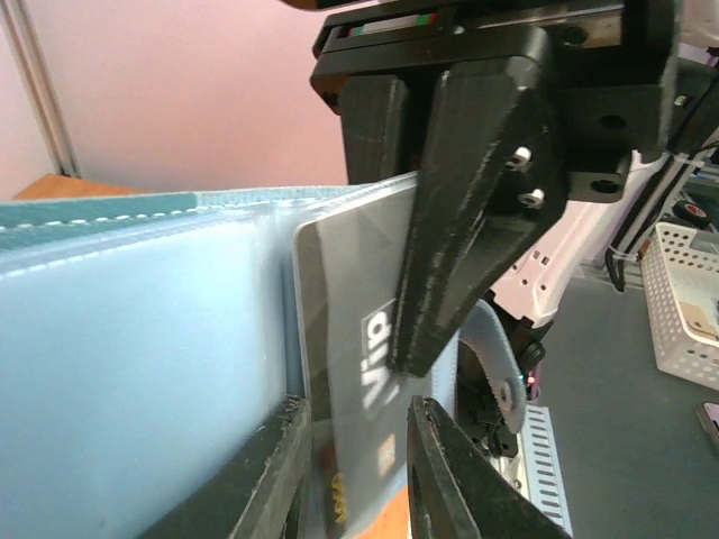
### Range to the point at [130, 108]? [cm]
Close to 73.1 cm.

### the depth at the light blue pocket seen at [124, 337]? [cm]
I'd estimate 5.9 cm.

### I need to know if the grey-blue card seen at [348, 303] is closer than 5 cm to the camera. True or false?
false

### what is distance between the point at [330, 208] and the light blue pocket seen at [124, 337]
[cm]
approx 4.5 cm

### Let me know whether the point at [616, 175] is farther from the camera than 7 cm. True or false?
true

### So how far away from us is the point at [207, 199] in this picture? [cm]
7.7 cm, roughly.

